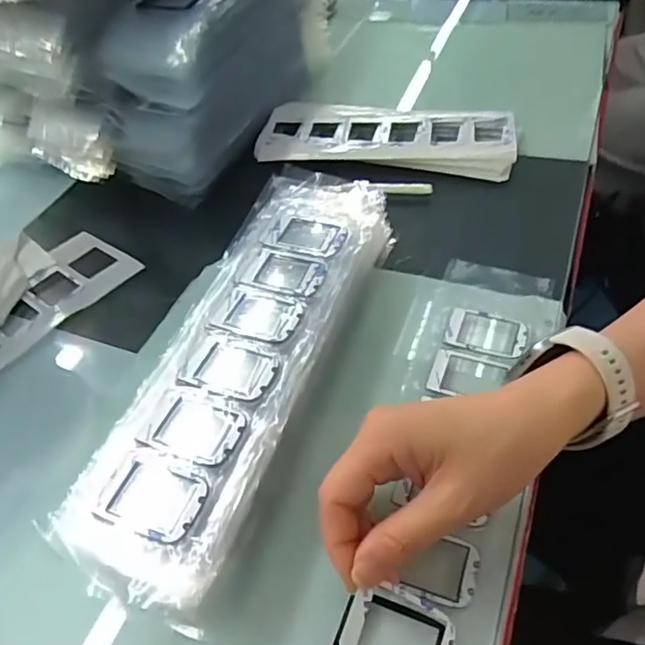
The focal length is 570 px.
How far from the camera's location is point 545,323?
1.314 ft

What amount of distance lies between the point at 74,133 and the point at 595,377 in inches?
18.02

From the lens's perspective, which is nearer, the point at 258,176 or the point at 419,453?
the point at 419,453

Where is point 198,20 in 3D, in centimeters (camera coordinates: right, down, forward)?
(-9.7, -23.2, 45.3)

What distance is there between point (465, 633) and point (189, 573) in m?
0.133

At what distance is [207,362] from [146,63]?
0.919 feet

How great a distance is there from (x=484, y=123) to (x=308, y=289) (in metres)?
0.304

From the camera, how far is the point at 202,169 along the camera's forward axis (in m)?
0.509

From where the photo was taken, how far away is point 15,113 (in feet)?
1.871

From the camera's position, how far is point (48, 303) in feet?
1.450

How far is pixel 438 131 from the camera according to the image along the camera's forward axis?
55.9 cm

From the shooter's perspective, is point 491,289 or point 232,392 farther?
point 491,289

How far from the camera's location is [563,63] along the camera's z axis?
2.982 feet

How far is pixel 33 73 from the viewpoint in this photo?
1.516 ft

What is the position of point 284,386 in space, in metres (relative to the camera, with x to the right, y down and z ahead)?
(-0.021, 0.035, 0.304)

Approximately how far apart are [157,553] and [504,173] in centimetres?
42.4

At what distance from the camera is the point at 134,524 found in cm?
25.5

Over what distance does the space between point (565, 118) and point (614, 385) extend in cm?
91.4

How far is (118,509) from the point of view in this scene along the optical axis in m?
0.261

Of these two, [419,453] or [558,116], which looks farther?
[558,116]

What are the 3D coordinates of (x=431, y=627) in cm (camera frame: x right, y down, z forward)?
(5.1, 14.5, 26.3)

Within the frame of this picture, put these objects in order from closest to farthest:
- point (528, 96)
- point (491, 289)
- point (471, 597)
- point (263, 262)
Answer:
point (471, 597) < point (263, 262) < point (491, 289) < point (528, 96)

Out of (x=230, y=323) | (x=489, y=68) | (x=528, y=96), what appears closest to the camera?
(x=230, y=323)
